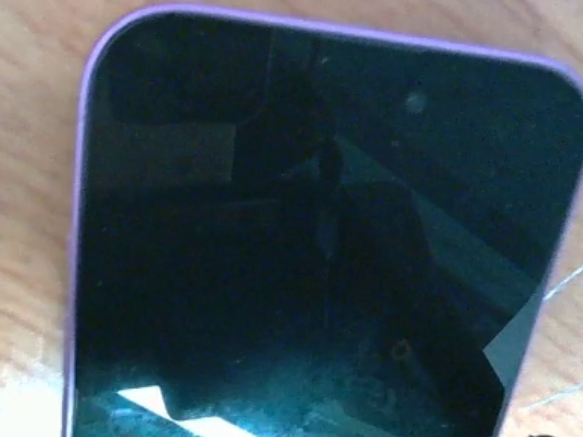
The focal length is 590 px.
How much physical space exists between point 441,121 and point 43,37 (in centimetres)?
5.6

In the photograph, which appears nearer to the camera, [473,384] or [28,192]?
[28,192]

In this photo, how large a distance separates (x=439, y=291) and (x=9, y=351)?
0.223 feet

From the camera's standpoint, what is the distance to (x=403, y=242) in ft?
0.298

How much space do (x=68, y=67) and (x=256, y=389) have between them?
55mm

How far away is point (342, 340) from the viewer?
0.093 metres

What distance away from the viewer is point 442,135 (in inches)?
3.44

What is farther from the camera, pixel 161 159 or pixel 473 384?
pixel 473 384

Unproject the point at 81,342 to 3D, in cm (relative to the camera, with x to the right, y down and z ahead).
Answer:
(-3.1, 1.8, 8.4)

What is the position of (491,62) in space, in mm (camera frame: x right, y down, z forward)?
(28, -22, 88)

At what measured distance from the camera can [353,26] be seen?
8.7 cm

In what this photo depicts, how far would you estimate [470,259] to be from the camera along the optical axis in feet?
0.311

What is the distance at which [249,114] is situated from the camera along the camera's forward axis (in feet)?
0.264

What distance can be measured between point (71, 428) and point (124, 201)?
0.039m

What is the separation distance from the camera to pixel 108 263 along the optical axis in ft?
0.271

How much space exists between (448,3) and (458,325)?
49 millimetres

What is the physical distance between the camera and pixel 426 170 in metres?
0.088

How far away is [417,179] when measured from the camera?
88mm

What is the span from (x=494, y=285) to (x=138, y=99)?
0.062 meters

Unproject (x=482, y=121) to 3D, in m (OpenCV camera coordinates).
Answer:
(0.027, -0.014, 0.088)
